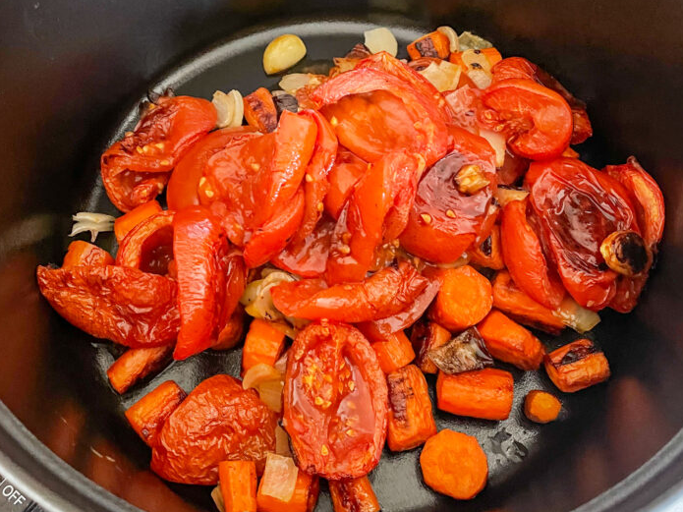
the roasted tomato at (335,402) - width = 0.040m
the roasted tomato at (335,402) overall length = 0.061m
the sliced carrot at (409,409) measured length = 0.036m
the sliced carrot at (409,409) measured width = 0.018m
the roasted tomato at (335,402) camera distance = 0.403m
